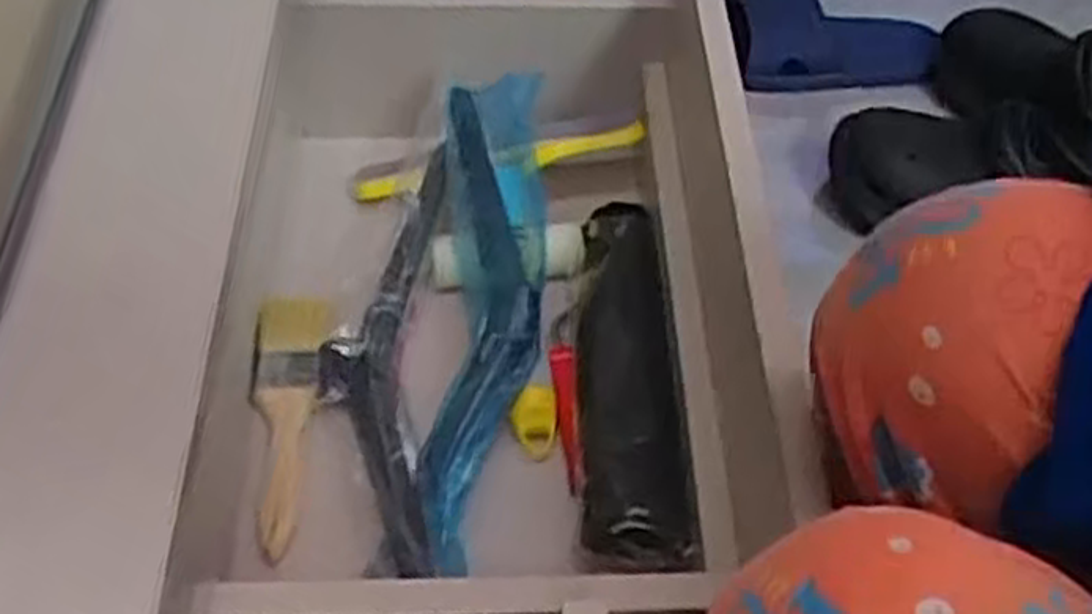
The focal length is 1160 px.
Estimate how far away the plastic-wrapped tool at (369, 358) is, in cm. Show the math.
Edges: (538, 72), (368, 575)
Real size across the line of sight ≈ 32.6 cm
Size in the image = √((538 - 368)² + (575 - 72)²) = 531 px
Distance = focal length × real size / size in the image = 1160 × 32.6 / 531 = 71.2 cm
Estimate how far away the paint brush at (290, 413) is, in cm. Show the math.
Edges: (306, 297), (268, 560)
Real size across the line of sight ≈ 16.1 cm
Size in the image = √((306 - 268)² + (560 - 297)²) = 266 px
Distance = focal length × real size / size in the image = 1160 × 16.1 / 266 = 70.2 cm
